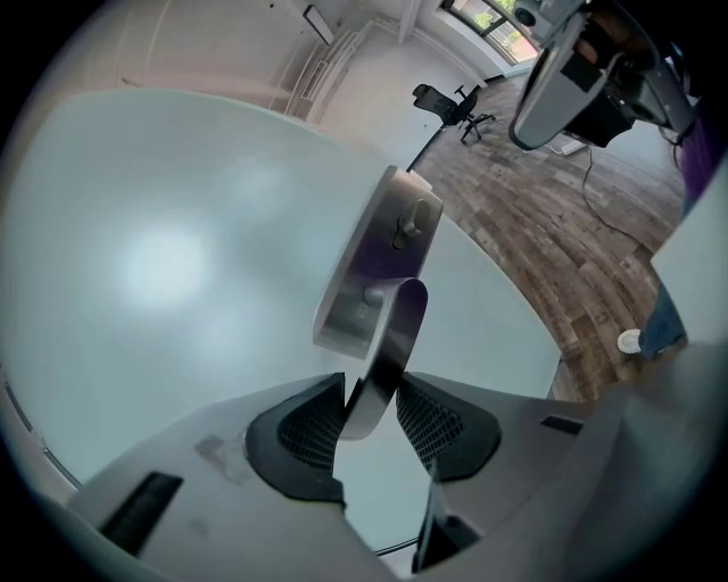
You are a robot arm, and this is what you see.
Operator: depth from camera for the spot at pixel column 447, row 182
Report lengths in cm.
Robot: around 199 centimeters
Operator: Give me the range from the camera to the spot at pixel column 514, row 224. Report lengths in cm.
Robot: around 96 centimeters
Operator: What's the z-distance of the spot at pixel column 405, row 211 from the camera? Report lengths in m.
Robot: around 0.14 meters
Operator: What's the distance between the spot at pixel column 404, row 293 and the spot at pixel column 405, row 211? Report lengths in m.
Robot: around 0.08 meters
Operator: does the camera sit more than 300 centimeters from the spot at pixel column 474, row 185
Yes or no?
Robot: no
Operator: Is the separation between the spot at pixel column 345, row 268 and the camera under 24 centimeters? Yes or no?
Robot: yes
